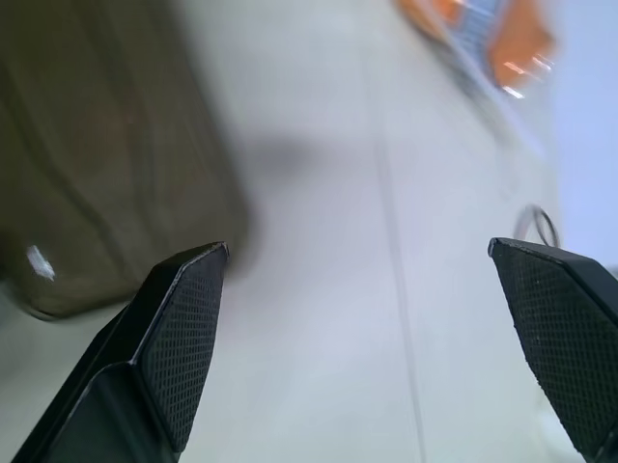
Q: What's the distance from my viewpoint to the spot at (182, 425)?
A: Approximately 2.7 in.
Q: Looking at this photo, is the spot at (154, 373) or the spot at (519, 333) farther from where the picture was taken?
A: The spot at (519, 333).
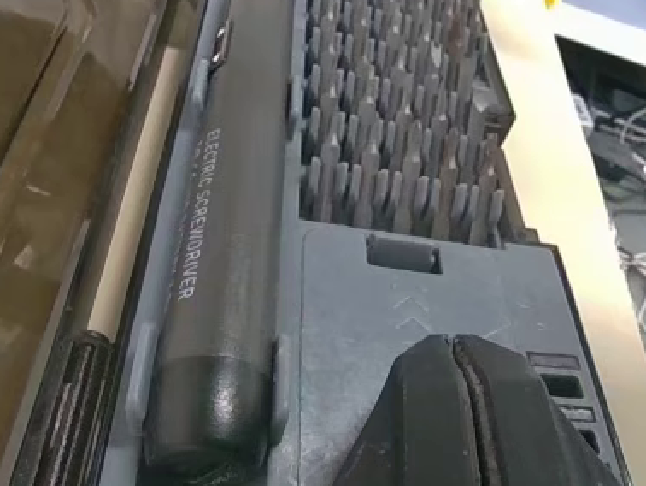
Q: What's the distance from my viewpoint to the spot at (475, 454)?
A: Approximately 2.5 in.
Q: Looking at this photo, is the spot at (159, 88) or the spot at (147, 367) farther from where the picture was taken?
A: The spot at (159, 88).
